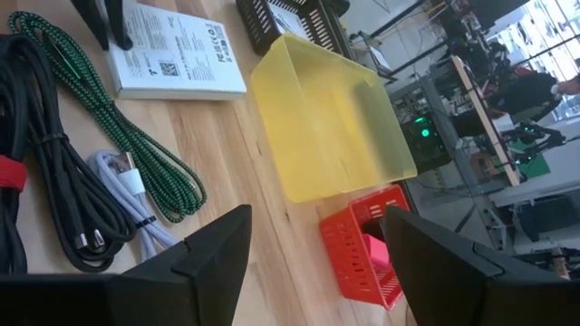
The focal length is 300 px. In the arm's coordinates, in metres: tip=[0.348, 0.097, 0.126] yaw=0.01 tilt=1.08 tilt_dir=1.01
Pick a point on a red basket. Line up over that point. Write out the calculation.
Red basket: at (369, 284)
Going straight down, the gripper lands at: (153, 259)
Gap right in the image ≈ 0.203 m
Gap up in the image ≈ -0.006 m
Image right, in the arm's axes = (cos(yaw), sin(yaw)) = (cos(0.01), sin(0.01)) = (1.000, 0.010)
Image up, in the arm's axes = (-sin(yaw), cos(yaw)) = (-0.010, 1.000)
Move = gap right × image right + gap up × image up = 0.203 × (1.000, 0.010) + (-0.006) × (-0.010, 1.000) = (0.203, -0.004) m
New position = tip + move = (0.348, 0.097) + (0.203, -0.004) = (0.551, 0.093) m
Length of the move = √(0.203² + (-0.004)²) = 0.203 m
Lined up before moving (within 0.02 m)? 0.203 ≥ 0.02, so no
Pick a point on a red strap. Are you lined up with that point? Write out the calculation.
Red strap: at (13, 170)
Going straight down, the gripper lands at: (153, 259)
Gap right in the image ≈ -0.087 m
Gap up in the image ≈ 0.029 m
Image right, in the arm's axes = (cos(yaw), sin(yaw)) = (cos(0.01), sin(0.01)) = (1.000, 0.010)
Image up, in the arm's axes = (-sin(yaw), cos(yaw)) = (-0.010, 1.000)
Move = gap right × image right + gap up × image up = -0.087 × (1.000, 0.010) + 0.029 × (-0.010, 1.000) = (-0.087, 0.028) m
New position = tip + move = (0.348, 0.097) + (-0.087, 0.028) = (0.261, 0.125) m
Length of the move = √((-0.087)² + 0.028²) = 0.091 m
Lined up (within 0.02 m)? 0.091 ≥ 0.02, so no
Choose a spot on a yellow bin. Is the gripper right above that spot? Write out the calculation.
Yellow bin: at (339, 146)
Going straight down, the gripper lands at: (153, 259)
Gap right in the image ≈ 0.245 m
Gap up in the image ≈ 0.198 m
Image right, in the arm's axes = (cos(yaw), sin(yaw)) = (cos(0.01), sin(0.01)) = (1.000, 0.010)
Image up, in the arm's axes = (-sin(yaw), cos(yaw)) = (-0.010, 1.000)
Move = gap right × image right + gap up × image up = 0.245 × (1.000, 0.010) + 0.198 × (-0.010, 1.000) = (0.243, 0.200) m
New position = tip + move = (0.348, 0.097) + (0.243, 0.200) = (0.591, 0.297) m
Length of the move = √(0.243² + 0.200²) = 0.315 m
Lined up (within 0.02 m)? 0.315 ≥ 0.02, so no
